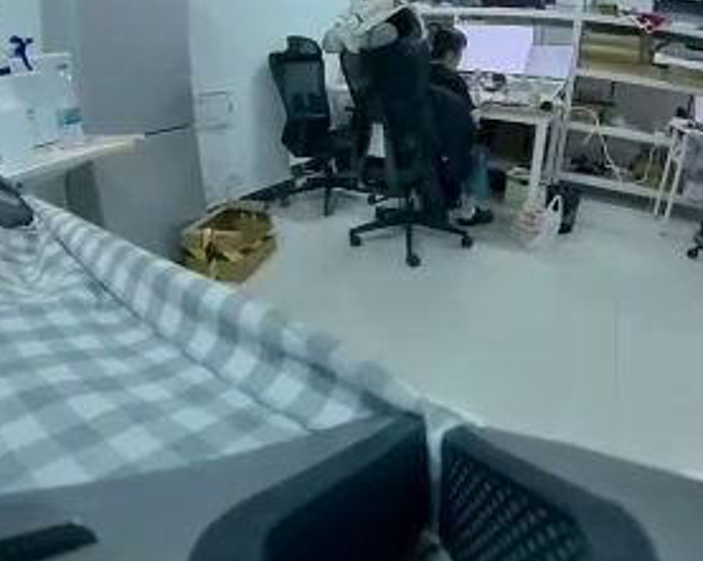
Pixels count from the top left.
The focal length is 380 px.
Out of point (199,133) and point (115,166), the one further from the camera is point (199,133).
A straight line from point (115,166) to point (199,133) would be 0.7m long.
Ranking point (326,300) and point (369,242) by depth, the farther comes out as point (369,242).
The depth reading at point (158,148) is 1.6m.
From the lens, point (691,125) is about 1.7m away.
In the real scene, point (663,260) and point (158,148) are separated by 2.7m, point to point.
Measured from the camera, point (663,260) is 1.7m away.
